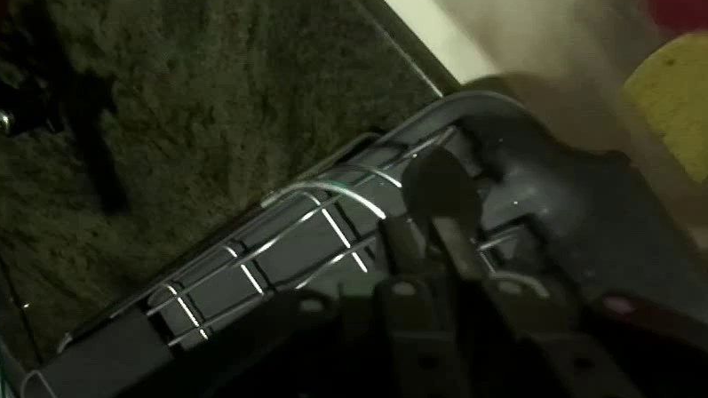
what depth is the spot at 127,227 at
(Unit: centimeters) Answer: 58.6 cm from the camera.
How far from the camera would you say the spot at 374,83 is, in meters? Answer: I'd say 0.393 m.
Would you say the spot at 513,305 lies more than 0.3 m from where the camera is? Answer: No.
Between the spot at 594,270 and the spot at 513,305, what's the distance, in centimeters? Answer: I get 23.8 cm.
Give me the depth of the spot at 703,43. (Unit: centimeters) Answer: Looks like 35.5 cm.
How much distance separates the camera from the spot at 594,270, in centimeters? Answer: It's 34.4 cm away.
